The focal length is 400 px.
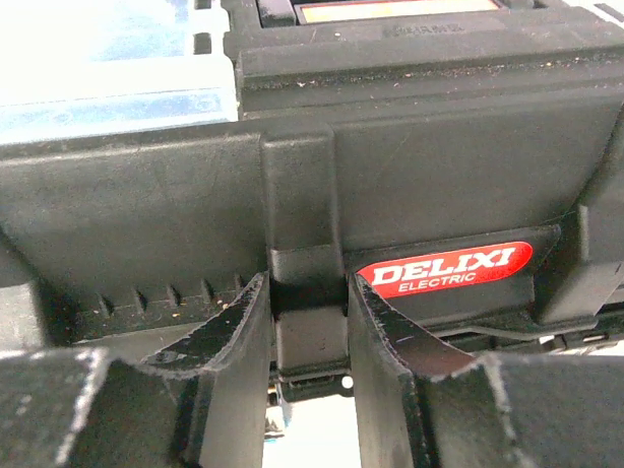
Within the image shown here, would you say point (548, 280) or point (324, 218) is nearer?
point (324, 218)

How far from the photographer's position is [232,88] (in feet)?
0.457

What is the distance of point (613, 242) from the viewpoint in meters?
0.165

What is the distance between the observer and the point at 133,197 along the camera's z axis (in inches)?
5.08

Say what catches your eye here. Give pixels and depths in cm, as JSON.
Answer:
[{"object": "red DELIXI label", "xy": [446, 266], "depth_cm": 16.8}]

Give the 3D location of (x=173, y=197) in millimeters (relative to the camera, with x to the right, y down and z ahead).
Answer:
(-46, -12, 131)

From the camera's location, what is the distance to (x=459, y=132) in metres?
0.134

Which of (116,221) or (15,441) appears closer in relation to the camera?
(15,441)

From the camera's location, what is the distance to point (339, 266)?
14.3 centimetres

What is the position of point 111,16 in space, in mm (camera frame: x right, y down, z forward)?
(-88, -95, 172)

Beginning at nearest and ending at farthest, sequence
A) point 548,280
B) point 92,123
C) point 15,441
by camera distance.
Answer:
1. point 15,441
2. point 92,123
3. point 548,280

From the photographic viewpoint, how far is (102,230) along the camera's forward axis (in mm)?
134

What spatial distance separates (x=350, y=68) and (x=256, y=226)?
6.4 centimetres

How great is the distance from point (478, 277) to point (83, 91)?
6.84 inches

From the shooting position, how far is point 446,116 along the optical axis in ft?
0.431

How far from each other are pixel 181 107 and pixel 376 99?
6.6 cm

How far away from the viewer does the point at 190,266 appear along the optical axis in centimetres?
14.8

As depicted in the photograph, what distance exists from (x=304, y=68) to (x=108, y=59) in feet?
0.254
